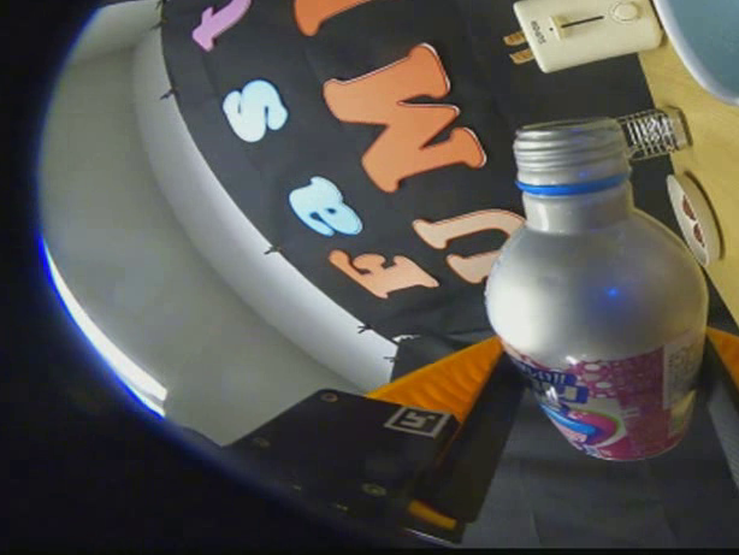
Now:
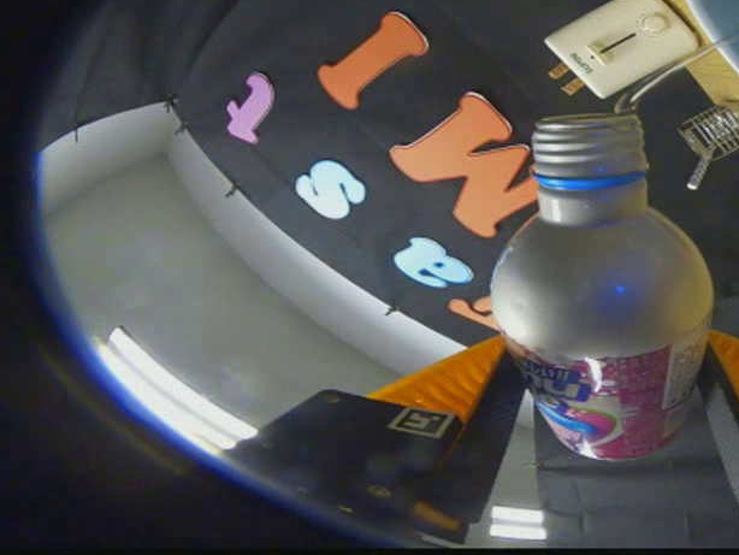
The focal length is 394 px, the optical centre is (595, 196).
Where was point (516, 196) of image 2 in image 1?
[430, 156]
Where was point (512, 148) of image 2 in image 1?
[442, 107]
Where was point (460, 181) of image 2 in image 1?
[379, 128]
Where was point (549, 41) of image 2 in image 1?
[517, 6]
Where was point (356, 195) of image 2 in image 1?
[276, 122]
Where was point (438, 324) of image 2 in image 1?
[313, 273]
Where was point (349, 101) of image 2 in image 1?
[310, 28]
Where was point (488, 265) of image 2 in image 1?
[380, 221]
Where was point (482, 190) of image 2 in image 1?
[397, 143]
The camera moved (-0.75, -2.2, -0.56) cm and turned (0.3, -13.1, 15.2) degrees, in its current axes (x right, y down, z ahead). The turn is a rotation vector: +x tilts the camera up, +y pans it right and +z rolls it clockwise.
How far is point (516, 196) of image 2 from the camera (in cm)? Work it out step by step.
In image 1: (430, 156)
Lens distortion: too large to triangulate
Estimated depth: about 90.0 cm
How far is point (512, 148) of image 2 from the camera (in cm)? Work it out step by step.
In image 1: (442, 107)
Lens distortion: too large to triangulate
Estimated depth: about 83.0 cm
